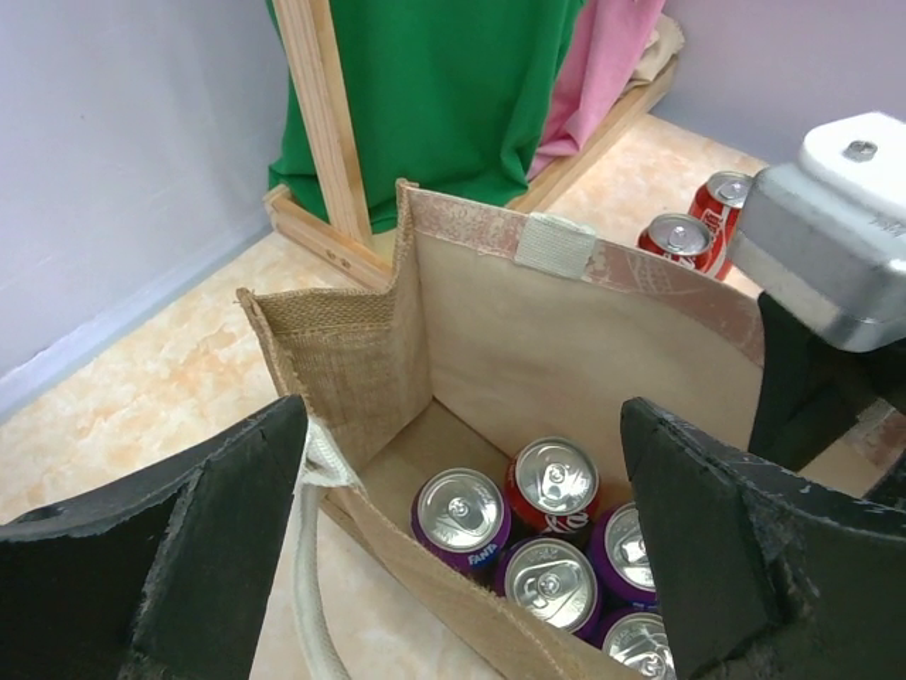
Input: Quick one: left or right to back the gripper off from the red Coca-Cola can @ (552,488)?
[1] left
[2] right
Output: 1
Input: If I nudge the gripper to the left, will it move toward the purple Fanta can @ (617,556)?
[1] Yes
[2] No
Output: 2
